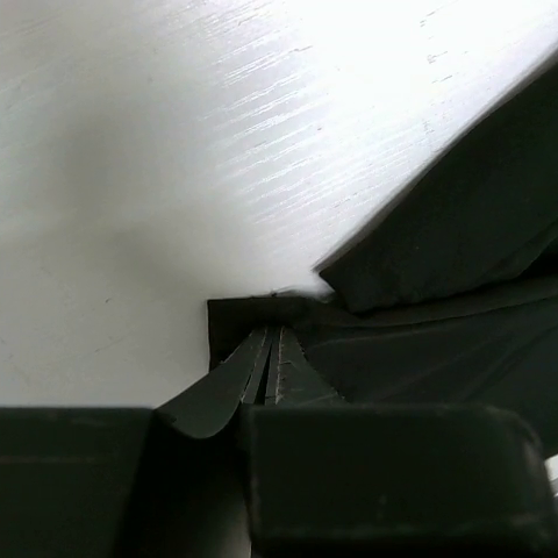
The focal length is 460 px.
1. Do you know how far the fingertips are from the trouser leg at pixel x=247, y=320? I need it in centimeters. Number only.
1.5
